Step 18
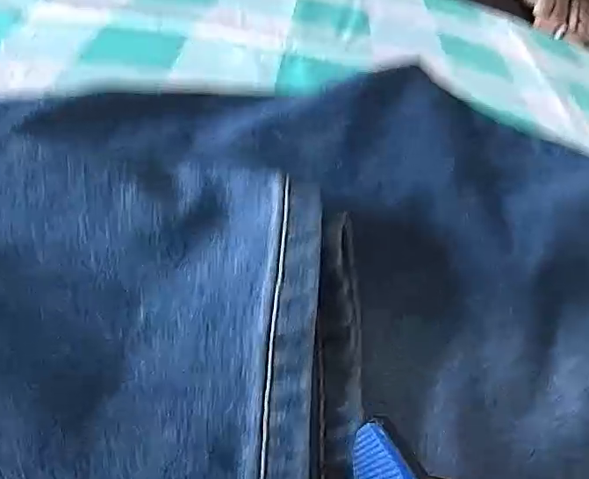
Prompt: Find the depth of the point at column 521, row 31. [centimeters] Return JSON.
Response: {"value_cm": 48.6}

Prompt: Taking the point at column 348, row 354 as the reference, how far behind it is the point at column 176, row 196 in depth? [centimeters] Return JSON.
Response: {"value_cm": 3.0}

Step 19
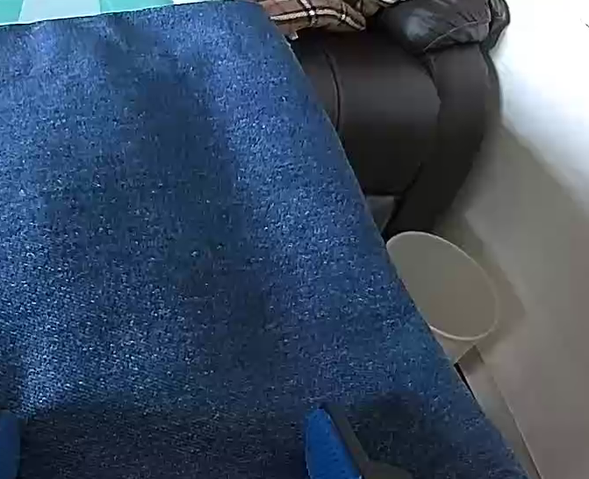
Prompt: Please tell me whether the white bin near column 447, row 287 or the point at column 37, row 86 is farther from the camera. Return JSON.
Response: {"value": "white bin near column 447, row 287"}

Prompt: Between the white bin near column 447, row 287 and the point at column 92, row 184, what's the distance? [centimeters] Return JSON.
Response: {"value_cm": 88.0}

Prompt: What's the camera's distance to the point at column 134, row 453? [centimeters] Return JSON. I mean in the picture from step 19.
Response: {"value_cm": 10.1}

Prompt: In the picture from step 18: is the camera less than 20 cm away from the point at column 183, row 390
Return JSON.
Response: {"value": true}

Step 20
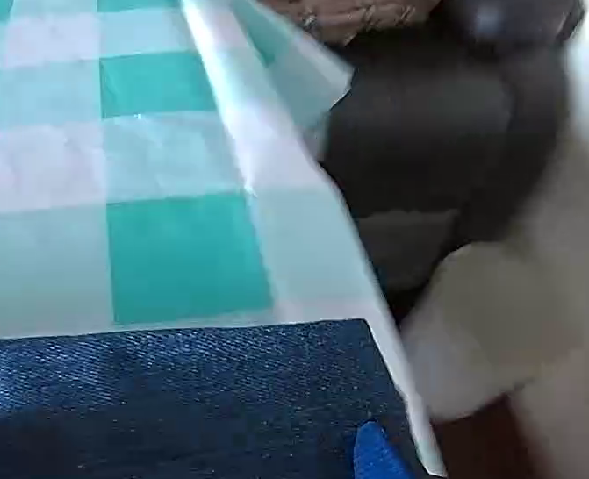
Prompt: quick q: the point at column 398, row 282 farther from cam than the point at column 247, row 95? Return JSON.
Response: {"value": true}

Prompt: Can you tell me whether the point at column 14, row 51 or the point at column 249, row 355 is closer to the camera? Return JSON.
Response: {"value": "point at column 249, row 355"}

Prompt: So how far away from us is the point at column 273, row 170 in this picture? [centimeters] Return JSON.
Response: {"value_cm": 23.4}

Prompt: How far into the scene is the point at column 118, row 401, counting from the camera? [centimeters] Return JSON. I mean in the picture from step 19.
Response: {"value_cm": 10.8}

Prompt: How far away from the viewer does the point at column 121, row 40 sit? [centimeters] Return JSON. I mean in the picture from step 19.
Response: {"value_cm": 18.4}

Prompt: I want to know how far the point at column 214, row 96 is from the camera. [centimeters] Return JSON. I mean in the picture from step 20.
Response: {"value_cm": 26.2}

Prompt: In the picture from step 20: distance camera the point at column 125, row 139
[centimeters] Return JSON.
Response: {"value_cm": 23.1}

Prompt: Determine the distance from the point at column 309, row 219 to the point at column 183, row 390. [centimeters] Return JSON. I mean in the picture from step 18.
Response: {"value_cm": 6.7}

